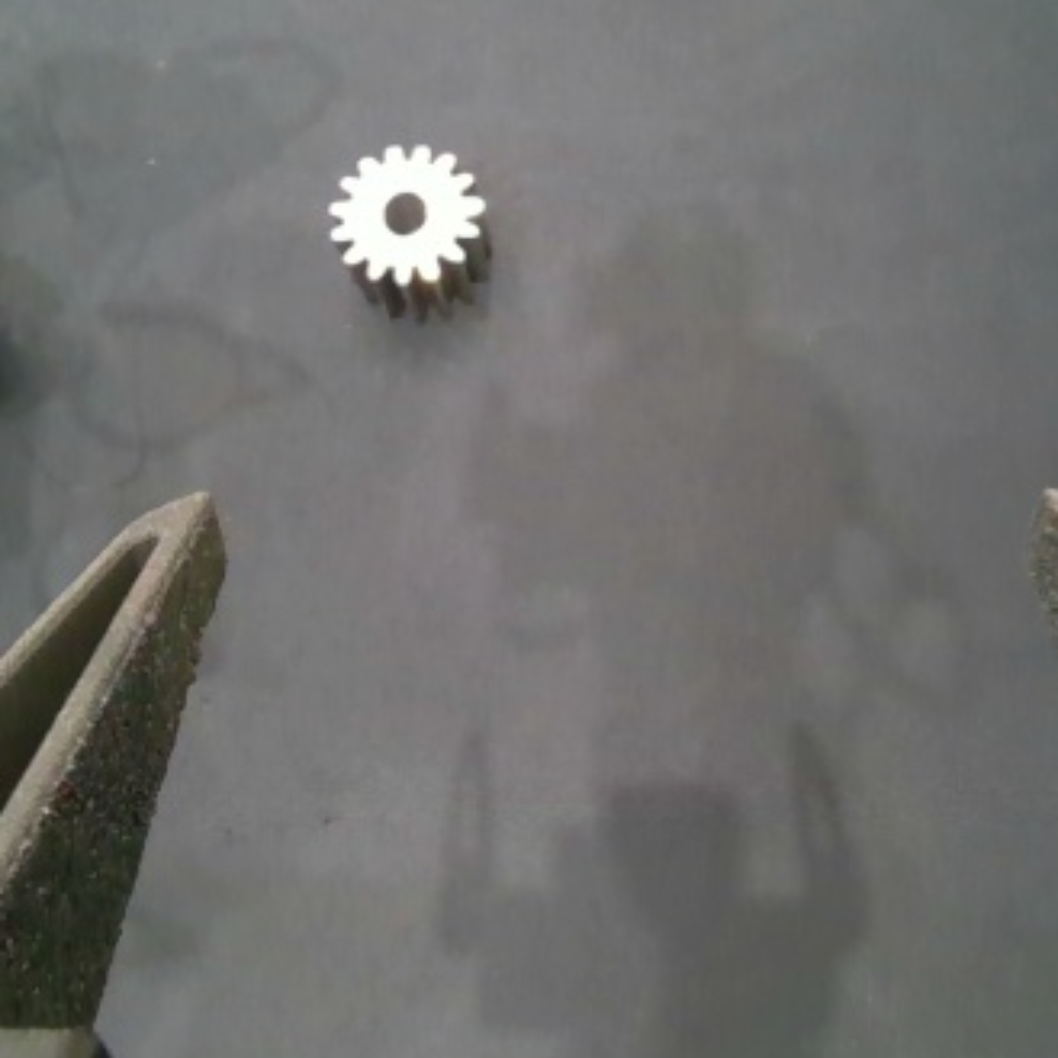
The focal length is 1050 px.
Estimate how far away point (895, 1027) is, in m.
0.315
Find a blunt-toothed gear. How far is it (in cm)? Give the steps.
Location: (410, 213)
Edges: (383, 153), (442, 310)
Span in pixels = sqrt((442 - 383)^2 + (310 - 153)^2) = 168 px
Real span: about 5.4 cm
Distance from the camera = focal length * real span / span in pixels = 1050 * 5.4 / 168 = 33.8 cm
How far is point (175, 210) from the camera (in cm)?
38.4
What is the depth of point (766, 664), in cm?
33.8
